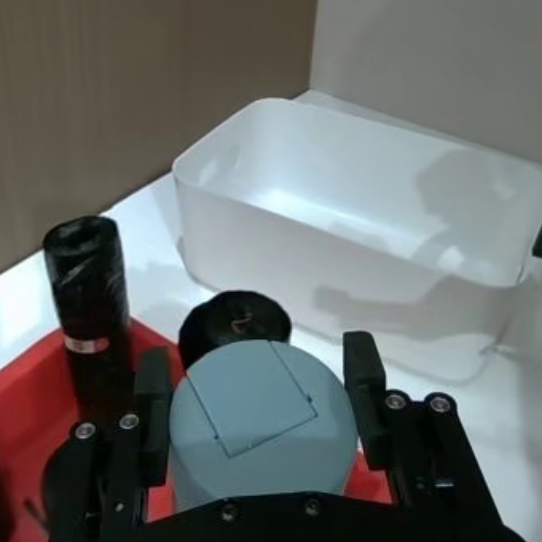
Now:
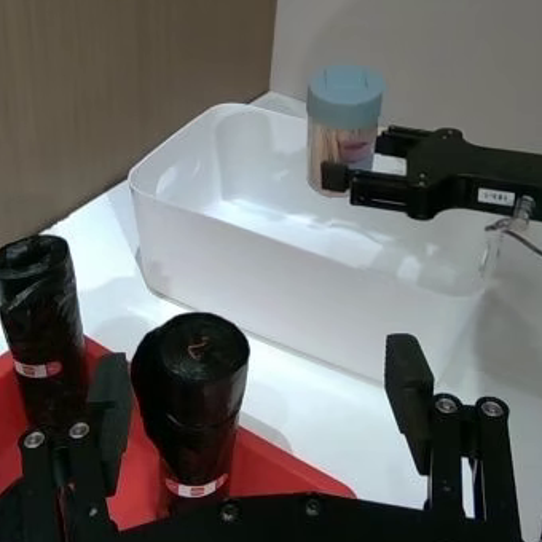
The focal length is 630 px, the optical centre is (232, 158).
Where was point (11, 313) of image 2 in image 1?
[64, 288]
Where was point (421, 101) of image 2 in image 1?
[463, 97]
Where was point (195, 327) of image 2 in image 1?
[239, 304]
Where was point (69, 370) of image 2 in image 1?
[116, 348]
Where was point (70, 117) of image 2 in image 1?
[117, 109]
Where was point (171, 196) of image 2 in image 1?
[214, 186]
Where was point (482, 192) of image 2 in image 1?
moved
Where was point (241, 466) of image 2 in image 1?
hidden
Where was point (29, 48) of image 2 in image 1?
[79, 42]
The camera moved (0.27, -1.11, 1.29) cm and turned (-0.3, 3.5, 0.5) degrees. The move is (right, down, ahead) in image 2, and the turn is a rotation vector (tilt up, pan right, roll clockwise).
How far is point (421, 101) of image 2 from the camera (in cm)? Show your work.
Match in image 1: (463, 97)
Lens distortion: small
Without the rotation = (463, 97) rotated by (0.3, -3.5, -0.5) degrees = (420, 93)
Disparity in y = 93 - 101 = -8 px, too small to triangulate
Depth ≈ 83.1 cm
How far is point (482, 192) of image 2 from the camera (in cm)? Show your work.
Match in image 1: it moved, so can't triangulate
Depth ≈ 38.9 cm
